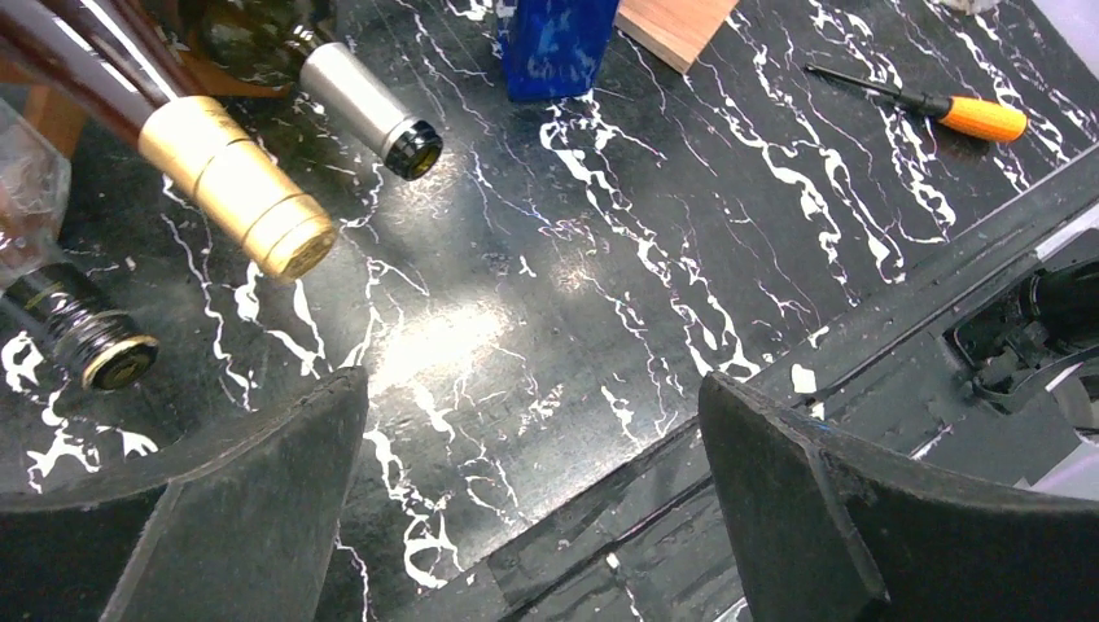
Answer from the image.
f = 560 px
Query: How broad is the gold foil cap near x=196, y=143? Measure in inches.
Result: 1.1 inches.
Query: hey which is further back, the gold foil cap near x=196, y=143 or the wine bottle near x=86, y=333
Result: The wine bottle.
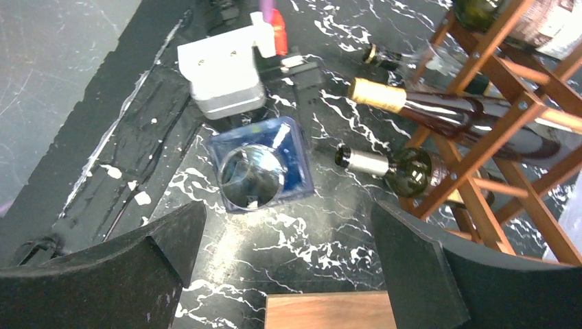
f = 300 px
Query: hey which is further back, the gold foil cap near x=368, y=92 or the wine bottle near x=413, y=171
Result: The wine bottle.
